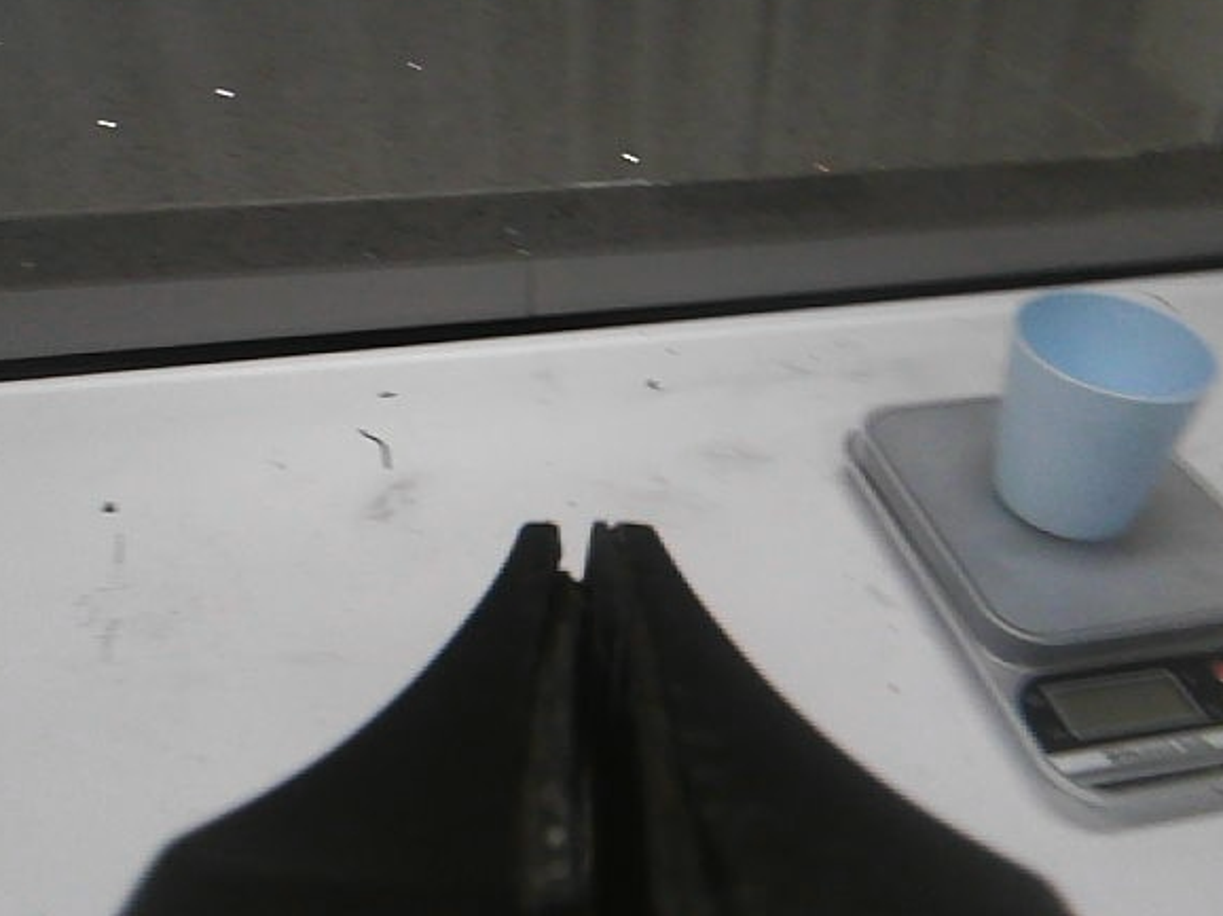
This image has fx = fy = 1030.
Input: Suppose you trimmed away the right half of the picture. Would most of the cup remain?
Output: No
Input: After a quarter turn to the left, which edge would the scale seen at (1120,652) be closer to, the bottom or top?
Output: Top
